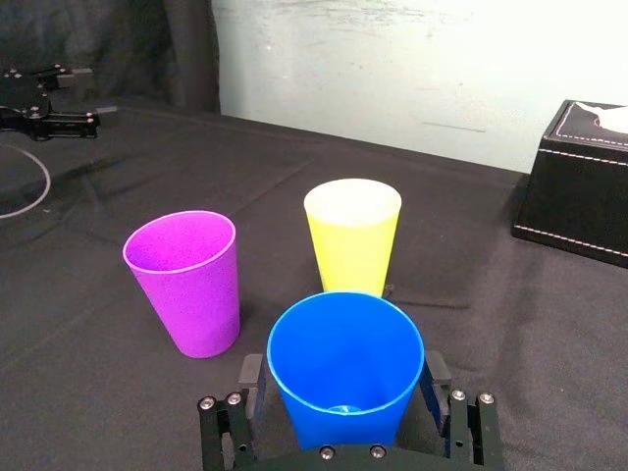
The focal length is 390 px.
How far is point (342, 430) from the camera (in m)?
0.15
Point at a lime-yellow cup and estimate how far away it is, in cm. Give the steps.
Location: (352, 236)
Opposite edges: (309, 231), (394, 240)
Apparent size = √((394 - 309)² + (240 - 231)²) = 85 px
Physical size ≈ 5.6 cm
Depth = focal length × physical size / apparent size = 390 × 5.6 / 85 = 25.7 cm
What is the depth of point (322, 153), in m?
0.54
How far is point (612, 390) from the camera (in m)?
0.23
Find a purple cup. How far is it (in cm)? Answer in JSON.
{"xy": [187, 280], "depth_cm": 20.5}
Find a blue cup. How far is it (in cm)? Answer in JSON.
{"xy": [345, 335], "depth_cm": 18.4}
